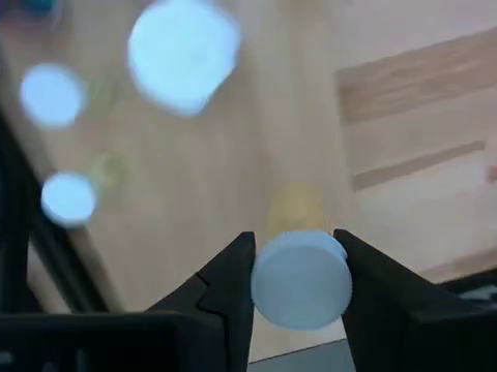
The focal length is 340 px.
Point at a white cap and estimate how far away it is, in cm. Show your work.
Location: (301, 274)
Edges: (252, 280), (351, 280)
Size in pixels = 351 - 252 = 99 px
True size: about 2.4 cm
Depth = focal length * true size / size in pixels = 340 * 2.4 / 99 = 8.2 cm
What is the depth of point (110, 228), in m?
0.243
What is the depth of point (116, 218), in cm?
24.1
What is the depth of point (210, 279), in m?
0.072
